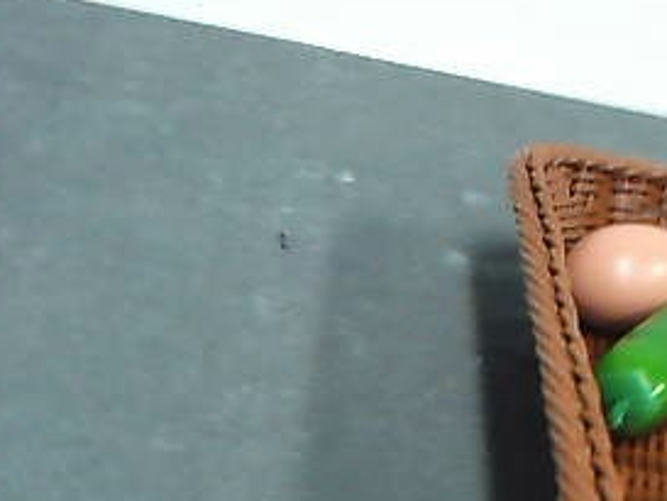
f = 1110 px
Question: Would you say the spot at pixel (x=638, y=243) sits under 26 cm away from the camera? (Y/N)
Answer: N

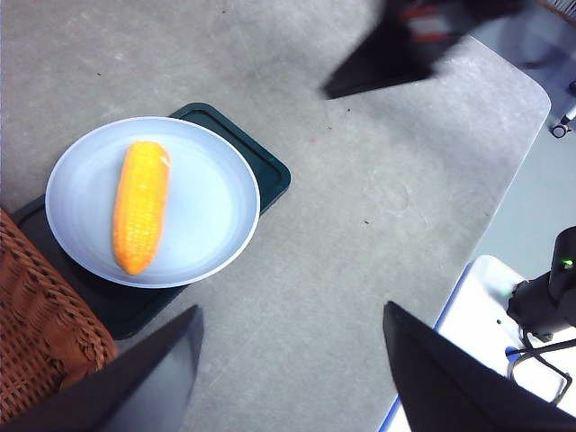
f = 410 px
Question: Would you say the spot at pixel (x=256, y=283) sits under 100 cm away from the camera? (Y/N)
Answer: Y

